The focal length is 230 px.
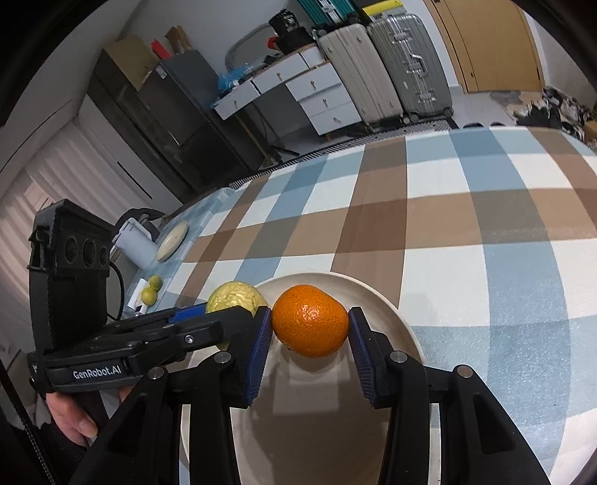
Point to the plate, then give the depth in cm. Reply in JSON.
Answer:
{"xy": [392, 317], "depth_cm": 12.7}

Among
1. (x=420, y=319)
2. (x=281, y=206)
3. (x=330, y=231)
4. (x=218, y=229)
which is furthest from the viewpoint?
(x=218, y=229)

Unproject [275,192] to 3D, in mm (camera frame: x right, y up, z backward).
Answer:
(-58, 112, -378)

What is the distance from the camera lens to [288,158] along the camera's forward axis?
6.784 feet

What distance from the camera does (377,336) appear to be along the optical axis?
0.090 m

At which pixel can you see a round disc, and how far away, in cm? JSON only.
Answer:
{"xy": [171, 241], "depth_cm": 80.8}

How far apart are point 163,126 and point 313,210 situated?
8.936 ft

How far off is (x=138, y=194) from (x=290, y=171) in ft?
11.832

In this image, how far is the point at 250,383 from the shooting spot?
0.224 ft

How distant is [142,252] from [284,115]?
202.6cm

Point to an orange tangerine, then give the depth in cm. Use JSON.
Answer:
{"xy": [310, 320], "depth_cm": 10.6}

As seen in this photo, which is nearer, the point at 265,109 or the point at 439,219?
the point at 439,219

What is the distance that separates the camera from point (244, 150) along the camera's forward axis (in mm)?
2139

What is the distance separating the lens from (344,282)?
158 millimetres

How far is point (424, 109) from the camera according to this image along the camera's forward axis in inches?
47.48

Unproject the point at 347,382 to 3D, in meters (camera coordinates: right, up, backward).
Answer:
(0.026, -0.083, -0.135)

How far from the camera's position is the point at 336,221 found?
0.818 feet

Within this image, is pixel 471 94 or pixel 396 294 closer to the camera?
pixel 396 294

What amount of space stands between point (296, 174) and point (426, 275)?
29.8cm

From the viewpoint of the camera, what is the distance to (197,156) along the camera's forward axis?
7.247 feet

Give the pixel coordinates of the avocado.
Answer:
(234, 297)
